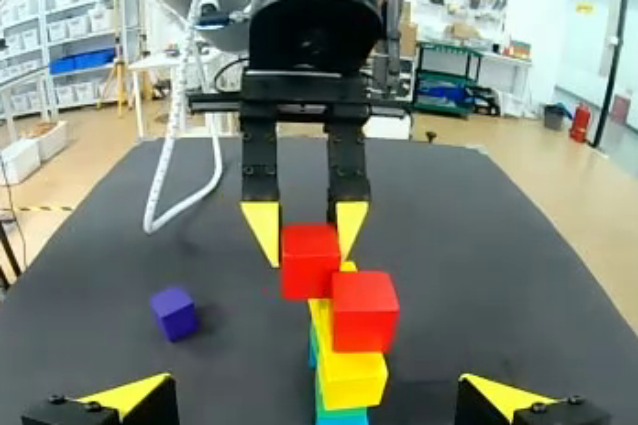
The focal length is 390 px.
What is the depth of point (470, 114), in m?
3.845
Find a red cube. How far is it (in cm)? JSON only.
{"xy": [365, 308], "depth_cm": 17.9}
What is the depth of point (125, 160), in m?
0.591
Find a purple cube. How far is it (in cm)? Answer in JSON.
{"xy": [175, 308], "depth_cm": 28.9}
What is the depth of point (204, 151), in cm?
62.6
